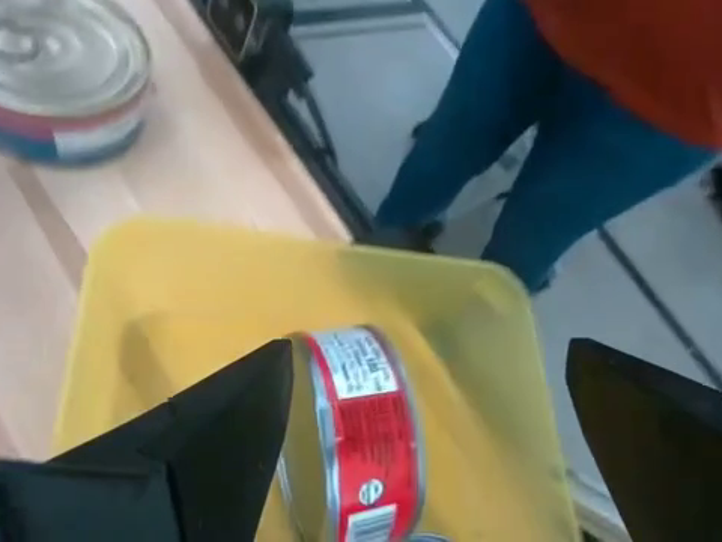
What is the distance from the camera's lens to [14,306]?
0.702 feet

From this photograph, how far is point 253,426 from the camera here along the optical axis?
8.3cm

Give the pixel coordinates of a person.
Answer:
[569, 104]

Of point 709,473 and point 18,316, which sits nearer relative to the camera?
point 709,473

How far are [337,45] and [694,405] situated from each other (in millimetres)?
1811

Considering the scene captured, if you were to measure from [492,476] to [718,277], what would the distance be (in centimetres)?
220.3

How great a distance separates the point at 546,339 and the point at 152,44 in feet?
4.456

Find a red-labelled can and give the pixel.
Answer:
(352, 437)

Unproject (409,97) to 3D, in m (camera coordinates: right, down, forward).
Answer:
(0.172, -0.605, 1.694)

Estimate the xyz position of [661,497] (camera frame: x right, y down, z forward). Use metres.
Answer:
(0.048, 0.036, 0.073)

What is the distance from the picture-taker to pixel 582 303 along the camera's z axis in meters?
1.558

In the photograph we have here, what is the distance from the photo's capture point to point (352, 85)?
1.617 meters

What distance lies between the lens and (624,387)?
0.082m

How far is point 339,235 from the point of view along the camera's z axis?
0.963 ft

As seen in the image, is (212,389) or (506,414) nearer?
(212,389)

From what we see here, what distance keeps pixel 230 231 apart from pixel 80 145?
0.344 ft

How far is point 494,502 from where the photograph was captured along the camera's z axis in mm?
236

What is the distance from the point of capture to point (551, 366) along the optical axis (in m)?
1.391

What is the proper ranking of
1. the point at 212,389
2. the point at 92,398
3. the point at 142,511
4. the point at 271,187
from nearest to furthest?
1. the point at 142,511
2. the point at 212,389
3. the point at 92,398
4. the point at 271,187
